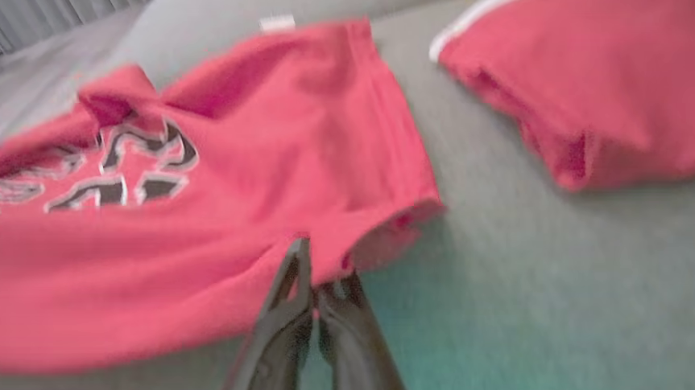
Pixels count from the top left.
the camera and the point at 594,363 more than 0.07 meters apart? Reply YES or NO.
YES
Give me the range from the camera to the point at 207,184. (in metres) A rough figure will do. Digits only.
0.19
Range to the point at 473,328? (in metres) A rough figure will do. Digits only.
0.13
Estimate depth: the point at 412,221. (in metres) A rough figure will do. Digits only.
0.15
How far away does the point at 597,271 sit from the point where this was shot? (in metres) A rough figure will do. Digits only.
0.14
